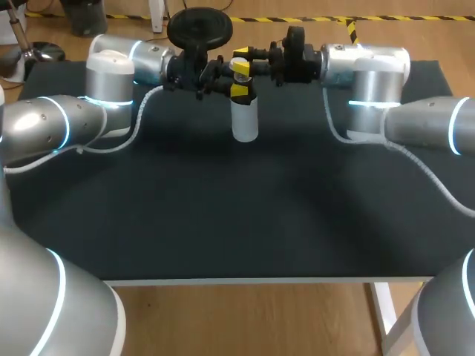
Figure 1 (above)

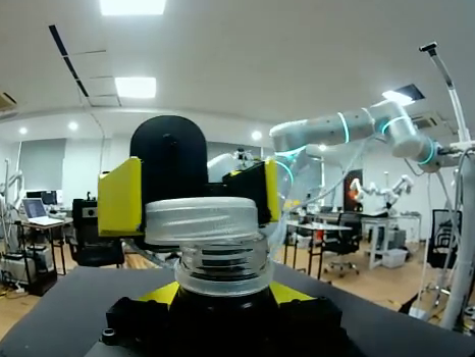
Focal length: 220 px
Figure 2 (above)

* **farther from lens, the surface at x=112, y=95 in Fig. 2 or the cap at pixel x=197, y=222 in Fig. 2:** The surface at x=112, y=95 in Fig. 2.
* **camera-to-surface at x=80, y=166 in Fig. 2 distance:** 2.9 metres.
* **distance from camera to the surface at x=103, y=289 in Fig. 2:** 0.4 metres.
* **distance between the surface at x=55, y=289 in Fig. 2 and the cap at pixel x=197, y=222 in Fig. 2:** 0.5 metres.
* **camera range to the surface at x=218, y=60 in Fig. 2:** 1.9 metres.
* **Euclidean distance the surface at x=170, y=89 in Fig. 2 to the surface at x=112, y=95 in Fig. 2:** 0.7 metres.
